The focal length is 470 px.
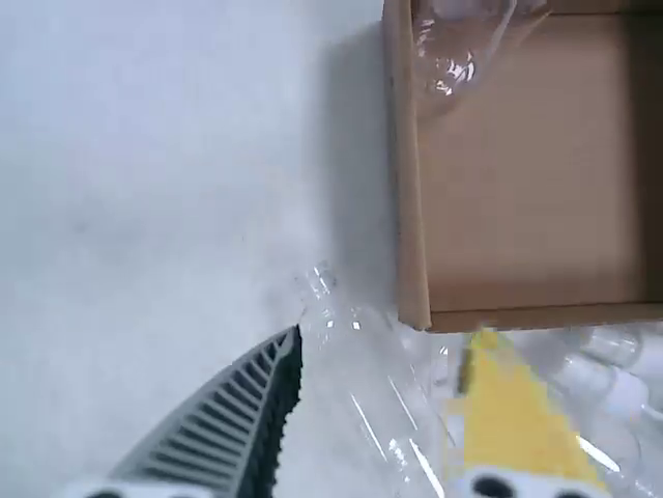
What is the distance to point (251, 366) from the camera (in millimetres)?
106

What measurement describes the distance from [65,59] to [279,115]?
106mm

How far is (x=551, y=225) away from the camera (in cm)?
22.9

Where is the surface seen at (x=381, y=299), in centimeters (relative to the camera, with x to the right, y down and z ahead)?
(2.4, 2.4, 22.8)

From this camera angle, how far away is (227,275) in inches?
8.92

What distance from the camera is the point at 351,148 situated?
0.227 m

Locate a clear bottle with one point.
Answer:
[352, 400]

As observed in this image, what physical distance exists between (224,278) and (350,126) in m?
0.096

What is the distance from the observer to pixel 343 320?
0.228 meters

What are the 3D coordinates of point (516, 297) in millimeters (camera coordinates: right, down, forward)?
(89, 23, 229)

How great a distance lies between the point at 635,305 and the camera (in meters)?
0.229

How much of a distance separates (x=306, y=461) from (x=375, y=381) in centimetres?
5.2

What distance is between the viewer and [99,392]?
0.744ft

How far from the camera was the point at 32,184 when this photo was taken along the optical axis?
0.225m

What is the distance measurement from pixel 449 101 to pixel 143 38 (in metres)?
0.152
